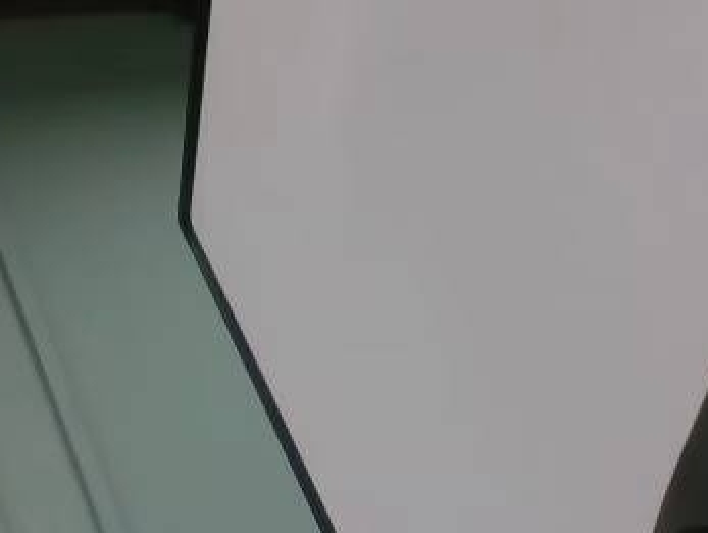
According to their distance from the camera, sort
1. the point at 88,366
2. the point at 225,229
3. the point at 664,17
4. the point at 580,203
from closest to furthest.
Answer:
the point at 664,17, the point at 580,203, the point at 225,229, the point at 88,366

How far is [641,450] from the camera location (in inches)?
14.84

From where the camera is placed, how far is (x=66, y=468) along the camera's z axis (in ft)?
4.68

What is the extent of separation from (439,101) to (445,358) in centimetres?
10.1

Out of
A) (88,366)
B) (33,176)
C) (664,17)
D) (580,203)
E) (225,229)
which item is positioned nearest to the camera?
(664,17)

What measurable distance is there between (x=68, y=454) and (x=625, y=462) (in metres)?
1.15

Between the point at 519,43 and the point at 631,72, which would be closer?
the point at 631,72

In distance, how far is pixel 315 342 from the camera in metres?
0.61

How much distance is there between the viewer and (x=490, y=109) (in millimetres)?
427

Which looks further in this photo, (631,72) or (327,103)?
(327,103)

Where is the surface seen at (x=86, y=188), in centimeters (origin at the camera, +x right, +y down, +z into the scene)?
(-37.5, -10.7, 178.6)

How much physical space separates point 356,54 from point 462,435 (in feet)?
0.53

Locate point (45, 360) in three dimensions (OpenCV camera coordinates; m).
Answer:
(-0.376, 0.116, 1.538)

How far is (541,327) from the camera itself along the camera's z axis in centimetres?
41.9

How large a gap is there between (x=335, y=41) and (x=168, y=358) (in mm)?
1087

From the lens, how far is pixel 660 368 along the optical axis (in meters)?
0.36

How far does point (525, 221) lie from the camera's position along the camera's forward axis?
41.8 cm

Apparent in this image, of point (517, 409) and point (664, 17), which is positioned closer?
point (664, 17)

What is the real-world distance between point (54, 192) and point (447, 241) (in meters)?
1.38

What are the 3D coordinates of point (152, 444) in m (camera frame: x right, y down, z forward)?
(-0.239, 0.211, 1.470)

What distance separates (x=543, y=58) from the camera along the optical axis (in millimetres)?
393

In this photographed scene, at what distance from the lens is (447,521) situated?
509 mm
